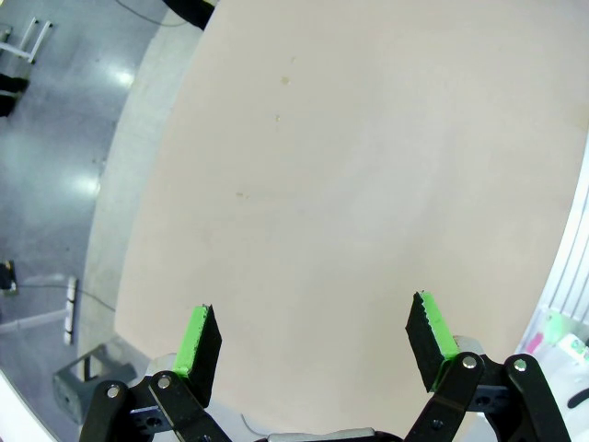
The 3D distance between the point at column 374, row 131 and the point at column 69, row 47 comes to 251 cm.
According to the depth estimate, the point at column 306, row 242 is 44 cm from the camera.
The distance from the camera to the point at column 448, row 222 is 38 cm.
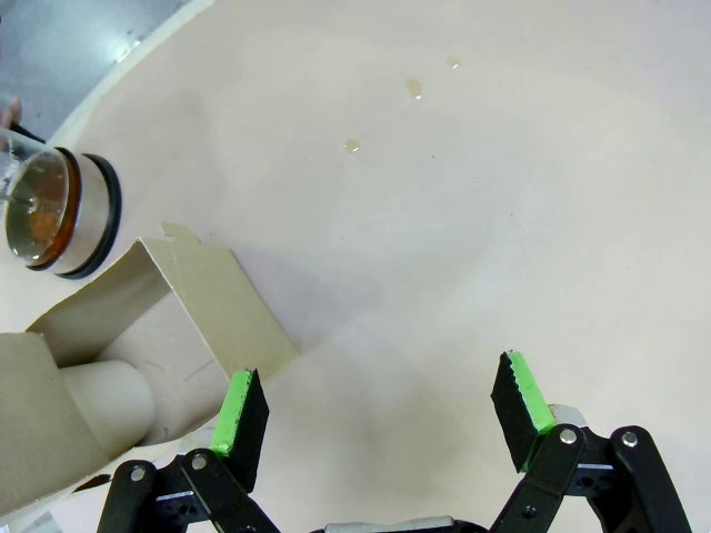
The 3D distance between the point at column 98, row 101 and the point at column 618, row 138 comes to 41 cm.
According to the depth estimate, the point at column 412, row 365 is 23 cm from the camera.
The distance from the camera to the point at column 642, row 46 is 22 cm.
